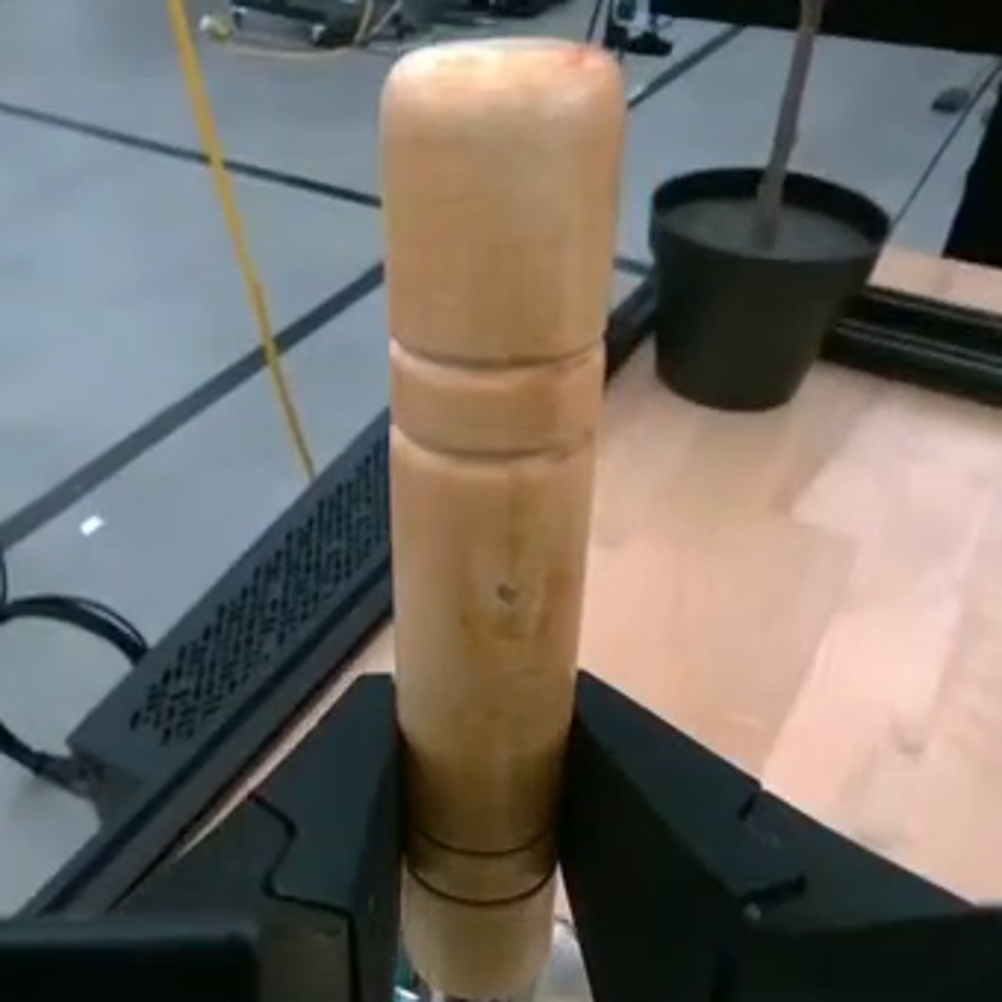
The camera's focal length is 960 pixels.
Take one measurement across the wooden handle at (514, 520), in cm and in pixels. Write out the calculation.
True span ≈ 1.7 cm
Endpoints: (393, 520), (587, 520)
Span in the image = 587 - 393 = 194 px
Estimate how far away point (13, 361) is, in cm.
224.2
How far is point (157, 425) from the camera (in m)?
2.027
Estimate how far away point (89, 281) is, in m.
2.530
